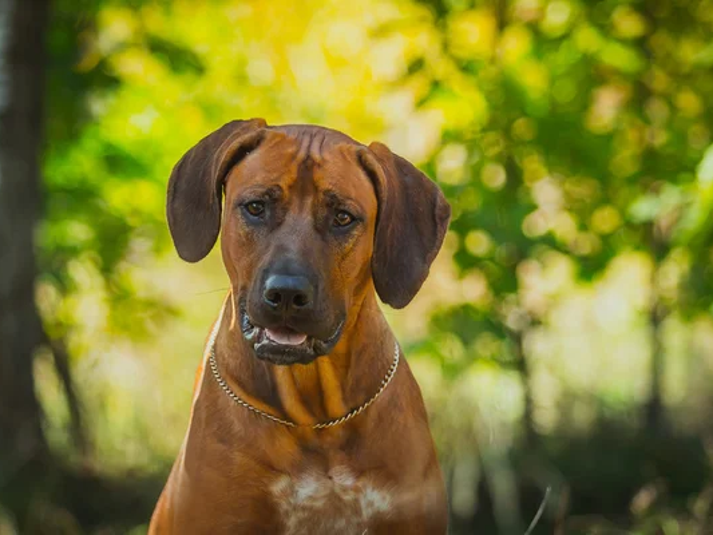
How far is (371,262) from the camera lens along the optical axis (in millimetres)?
3452

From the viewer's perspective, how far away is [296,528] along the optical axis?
329cm

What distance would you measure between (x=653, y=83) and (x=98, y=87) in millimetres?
3159

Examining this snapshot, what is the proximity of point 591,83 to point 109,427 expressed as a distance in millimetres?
3613

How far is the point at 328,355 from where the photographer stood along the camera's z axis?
11.3 feet

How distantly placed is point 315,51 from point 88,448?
2800 mm

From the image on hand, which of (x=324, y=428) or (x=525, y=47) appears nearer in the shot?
(x=324, y=428)

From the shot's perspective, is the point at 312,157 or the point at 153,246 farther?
the point at 153,246

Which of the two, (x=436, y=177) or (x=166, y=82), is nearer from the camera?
(x=436, y=177)

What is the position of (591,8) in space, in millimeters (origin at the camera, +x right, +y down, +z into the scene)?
(1206, -1326, 6107)

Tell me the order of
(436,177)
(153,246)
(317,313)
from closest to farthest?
(317,313), (436,177), (153,246)

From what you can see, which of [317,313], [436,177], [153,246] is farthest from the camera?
[153,246]

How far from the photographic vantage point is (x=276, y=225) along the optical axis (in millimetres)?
3310

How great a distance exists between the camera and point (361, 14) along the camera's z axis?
7064 mm

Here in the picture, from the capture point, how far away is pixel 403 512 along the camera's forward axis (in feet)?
10.9

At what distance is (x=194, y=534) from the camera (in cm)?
327

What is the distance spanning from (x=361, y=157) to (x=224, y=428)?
87 cm

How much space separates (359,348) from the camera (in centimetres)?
346

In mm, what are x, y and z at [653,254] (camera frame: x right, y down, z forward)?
(1626, -70, 6535)

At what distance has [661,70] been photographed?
6.82 meters

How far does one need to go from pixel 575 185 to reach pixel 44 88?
2861mm

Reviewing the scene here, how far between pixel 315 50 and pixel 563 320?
2.45m

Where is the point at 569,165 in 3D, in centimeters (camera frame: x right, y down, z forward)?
(108, -52, 603)
